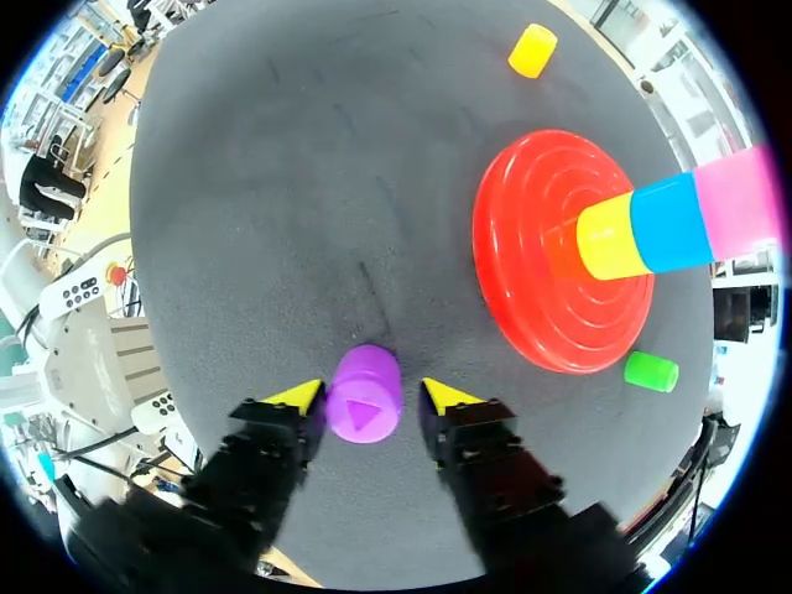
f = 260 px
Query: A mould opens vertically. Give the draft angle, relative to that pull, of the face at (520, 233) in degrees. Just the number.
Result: 84
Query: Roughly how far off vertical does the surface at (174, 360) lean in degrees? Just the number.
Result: 90
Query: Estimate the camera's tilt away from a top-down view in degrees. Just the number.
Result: 2
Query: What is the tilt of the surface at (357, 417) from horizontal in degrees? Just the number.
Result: 3
